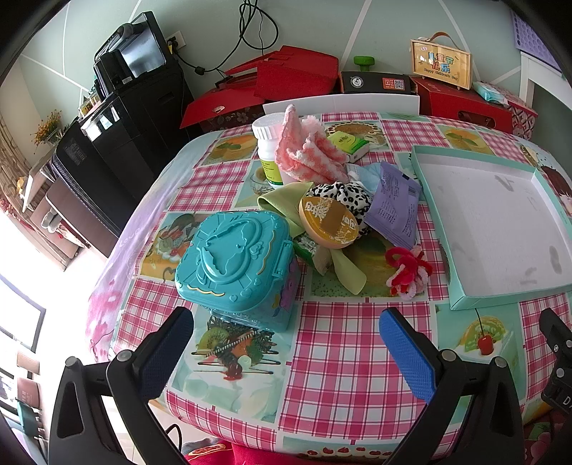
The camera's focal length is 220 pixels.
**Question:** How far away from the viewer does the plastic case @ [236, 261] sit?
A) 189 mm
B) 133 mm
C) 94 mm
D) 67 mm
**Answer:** B) 133 mm

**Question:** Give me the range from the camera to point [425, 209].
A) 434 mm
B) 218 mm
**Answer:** B) 218 mm

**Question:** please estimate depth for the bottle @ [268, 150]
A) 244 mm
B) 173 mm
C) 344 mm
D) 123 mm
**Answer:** A) 244 mm

